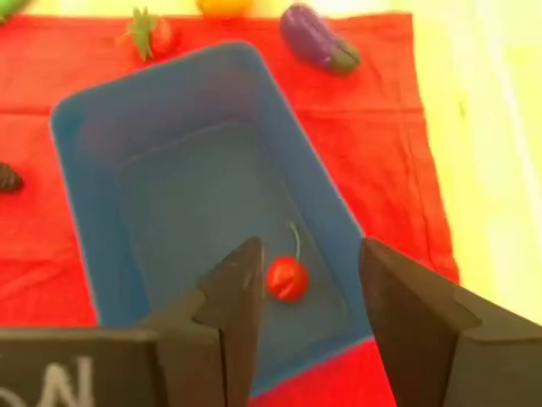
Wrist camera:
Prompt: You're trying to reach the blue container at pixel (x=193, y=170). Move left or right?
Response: left

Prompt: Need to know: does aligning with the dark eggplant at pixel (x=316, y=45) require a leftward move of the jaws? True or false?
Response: false

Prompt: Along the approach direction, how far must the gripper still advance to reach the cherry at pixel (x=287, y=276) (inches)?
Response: 3.5 in

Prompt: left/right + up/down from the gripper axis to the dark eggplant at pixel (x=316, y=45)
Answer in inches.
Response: right 0.9 in, up 2.7 in

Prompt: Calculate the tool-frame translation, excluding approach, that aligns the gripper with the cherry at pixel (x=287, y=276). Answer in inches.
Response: left 0.1 in, down 2.4 in

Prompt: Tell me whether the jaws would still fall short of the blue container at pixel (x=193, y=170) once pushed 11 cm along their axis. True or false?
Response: true

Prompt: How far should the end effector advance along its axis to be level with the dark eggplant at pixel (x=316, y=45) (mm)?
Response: 215 mm

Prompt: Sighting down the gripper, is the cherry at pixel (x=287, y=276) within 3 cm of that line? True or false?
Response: false

